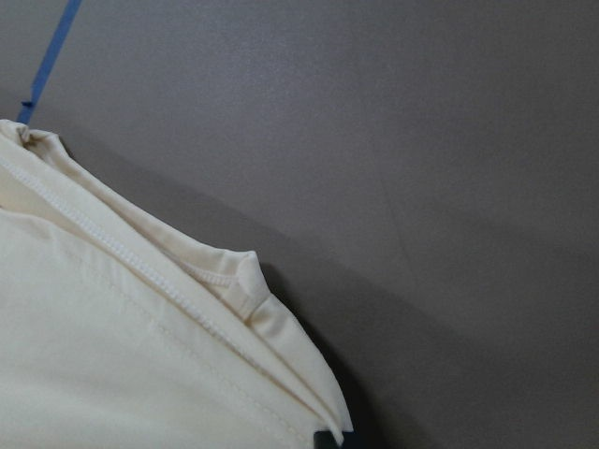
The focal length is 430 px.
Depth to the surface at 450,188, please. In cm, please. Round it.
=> I'd estimate 17 centimetres.
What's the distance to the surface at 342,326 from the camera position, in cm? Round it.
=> 18 centimetres from the camera.
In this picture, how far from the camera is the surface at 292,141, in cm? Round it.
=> The depth is 19 centimetres.
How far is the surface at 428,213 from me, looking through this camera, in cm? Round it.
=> 17 centimetres or so.
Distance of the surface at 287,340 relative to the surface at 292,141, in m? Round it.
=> Just about 0.09 metres.
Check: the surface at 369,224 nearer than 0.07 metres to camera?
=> No.
